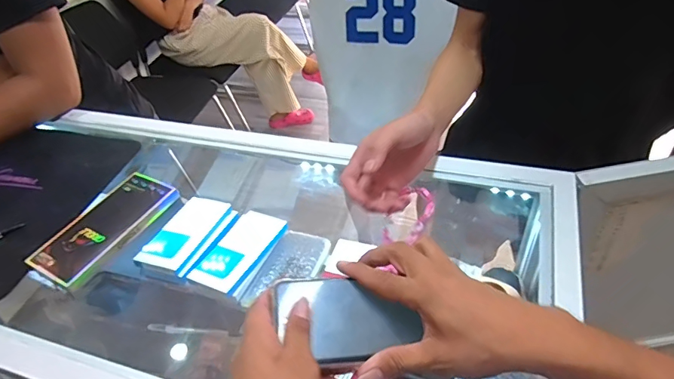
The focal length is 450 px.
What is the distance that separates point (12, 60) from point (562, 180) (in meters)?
0.856

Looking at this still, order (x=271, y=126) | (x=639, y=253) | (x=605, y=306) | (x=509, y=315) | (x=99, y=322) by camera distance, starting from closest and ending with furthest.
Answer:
(x=509, y=315) → (x=99, y=322) → (x=639, y=253) → (x=605, y=306) → (x=271, y=126)

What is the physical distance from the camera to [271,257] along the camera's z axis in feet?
2.435

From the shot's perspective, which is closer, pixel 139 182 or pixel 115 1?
pixel 139 182

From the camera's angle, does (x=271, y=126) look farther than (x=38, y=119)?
Yes

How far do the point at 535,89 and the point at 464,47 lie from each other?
0.593 ft

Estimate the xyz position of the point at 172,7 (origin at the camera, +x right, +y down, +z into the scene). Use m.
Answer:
(-0.784, -0.863, 2.136)

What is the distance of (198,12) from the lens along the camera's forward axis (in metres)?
2.215

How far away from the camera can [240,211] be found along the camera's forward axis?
829mm

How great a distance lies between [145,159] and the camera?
994mm

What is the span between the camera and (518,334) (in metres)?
0.329

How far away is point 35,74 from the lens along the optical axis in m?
0.727

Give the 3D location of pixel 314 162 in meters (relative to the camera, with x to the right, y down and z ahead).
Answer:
(-0.033, -0.039, 0.661)

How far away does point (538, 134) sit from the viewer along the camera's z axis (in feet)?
2.705

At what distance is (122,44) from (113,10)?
0.530ft

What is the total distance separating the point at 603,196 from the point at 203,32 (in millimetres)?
1993

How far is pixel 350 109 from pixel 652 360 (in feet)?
2.931

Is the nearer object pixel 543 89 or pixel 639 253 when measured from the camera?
pixel 543 89

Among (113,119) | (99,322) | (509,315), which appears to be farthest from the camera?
(99,322)

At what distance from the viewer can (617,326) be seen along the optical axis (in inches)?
58.10

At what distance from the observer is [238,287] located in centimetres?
69.7

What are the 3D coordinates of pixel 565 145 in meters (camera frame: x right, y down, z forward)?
(0.404, -0.078, 0.792)

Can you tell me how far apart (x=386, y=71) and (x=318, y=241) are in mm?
478
